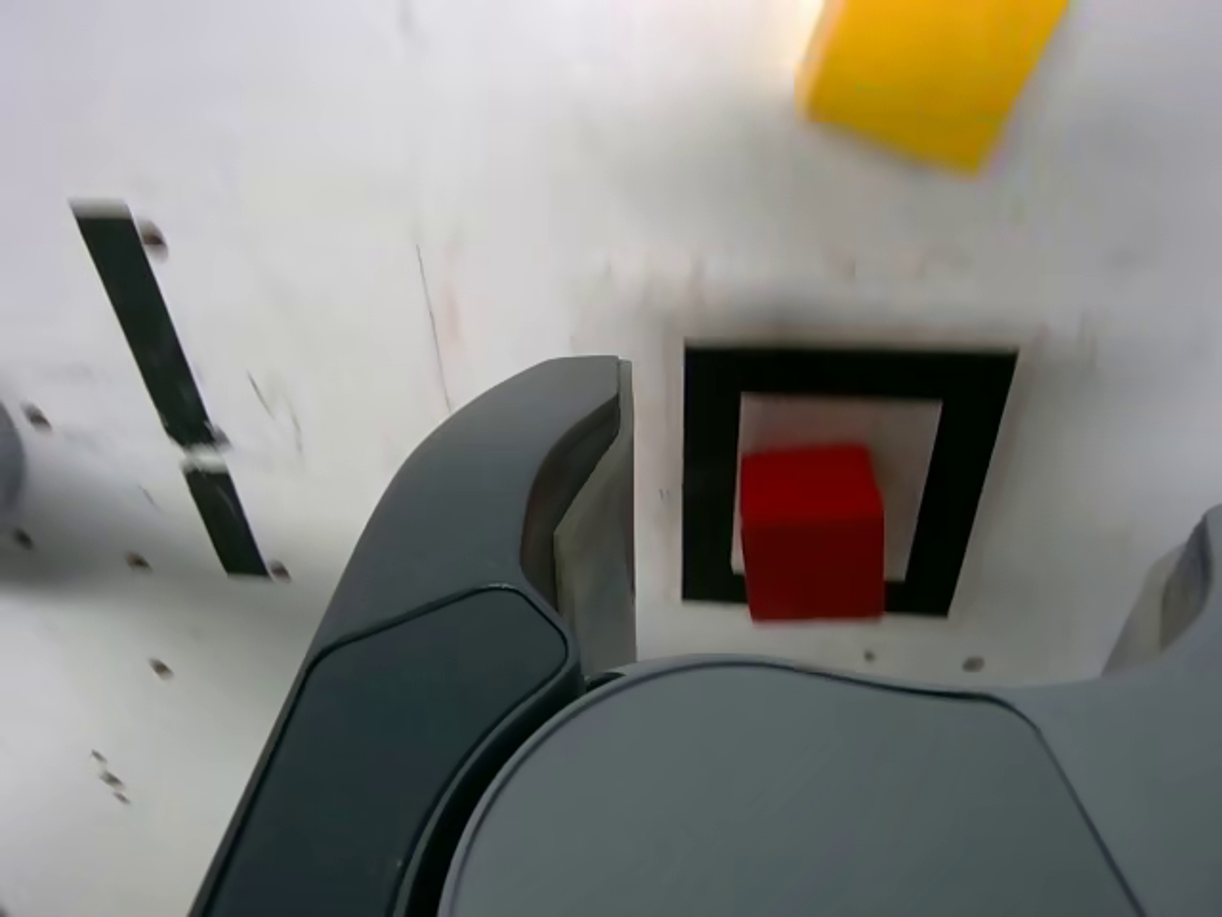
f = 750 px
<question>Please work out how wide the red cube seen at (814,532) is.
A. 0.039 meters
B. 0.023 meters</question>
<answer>A</answer>
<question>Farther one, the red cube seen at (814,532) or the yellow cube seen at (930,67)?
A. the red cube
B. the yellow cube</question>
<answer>A</answer>
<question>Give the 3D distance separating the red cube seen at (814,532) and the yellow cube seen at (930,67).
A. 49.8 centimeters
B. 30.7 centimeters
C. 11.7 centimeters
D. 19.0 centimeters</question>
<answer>C</answer>
